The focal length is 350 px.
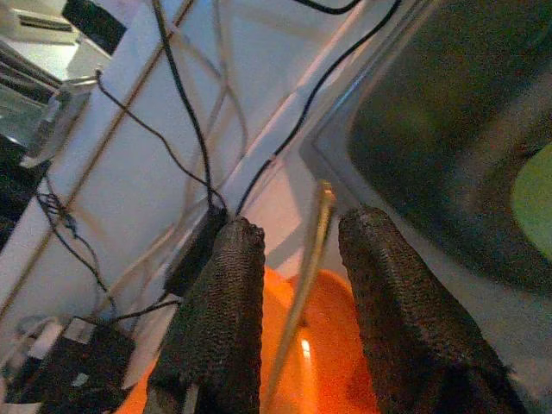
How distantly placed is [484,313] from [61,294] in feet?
1.93

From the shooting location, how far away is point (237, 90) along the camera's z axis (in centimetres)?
43.5

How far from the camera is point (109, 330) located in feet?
1.74

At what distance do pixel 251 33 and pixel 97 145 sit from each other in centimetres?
23.7

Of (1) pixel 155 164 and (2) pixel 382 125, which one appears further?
(1) pixel 155 164

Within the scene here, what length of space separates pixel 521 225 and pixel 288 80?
305 mm

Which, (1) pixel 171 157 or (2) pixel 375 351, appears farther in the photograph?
(1) pixel 171 157

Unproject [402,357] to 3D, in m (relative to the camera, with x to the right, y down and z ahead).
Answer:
(0.023, 0.027, 0.063)

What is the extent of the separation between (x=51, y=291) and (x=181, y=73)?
39.2cm

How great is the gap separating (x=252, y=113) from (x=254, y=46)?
0.08 meters

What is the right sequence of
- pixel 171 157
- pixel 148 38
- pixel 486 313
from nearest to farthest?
pixel 486 313 → pixel 148 38 → pixel 171 157

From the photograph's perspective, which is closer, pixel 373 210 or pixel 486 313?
pixel 373 210

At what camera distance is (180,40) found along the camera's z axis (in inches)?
15.44

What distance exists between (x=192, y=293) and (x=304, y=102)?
0.41m

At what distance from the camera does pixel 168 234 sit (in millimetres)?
501

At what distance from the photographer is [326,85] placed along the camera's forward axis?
1.433 feet

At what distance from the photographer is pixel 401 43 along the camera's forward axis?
349 millimetres

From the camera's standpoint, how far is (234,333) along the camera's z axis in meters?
0.06

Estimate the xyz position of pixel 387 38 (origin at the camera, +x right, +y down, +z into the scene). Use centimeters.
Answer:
(11.7, -18.8, 36.7)

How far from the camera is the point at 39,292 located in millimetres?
533

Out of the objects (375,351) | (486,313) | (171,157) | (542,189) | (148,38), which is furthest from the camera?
(171,157)

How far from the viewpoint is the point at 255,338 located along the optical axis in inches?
2.85

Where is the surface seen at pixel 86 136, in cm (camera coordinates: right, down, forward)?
(-23.9, -9.5, 42.5)
